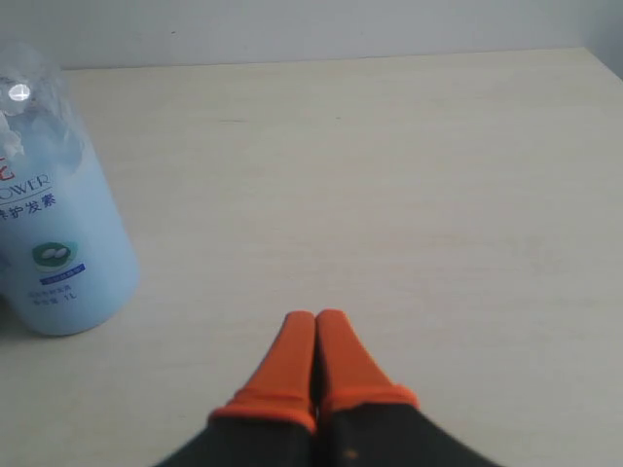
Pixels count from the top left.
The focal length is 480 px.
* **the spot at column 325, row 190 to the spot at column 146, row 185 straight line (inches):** 6.7
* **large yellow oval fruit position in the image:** no large yellow oval fruit in this image
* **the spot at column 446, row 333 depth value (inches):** 13.2
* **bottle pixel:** column 58, row 244
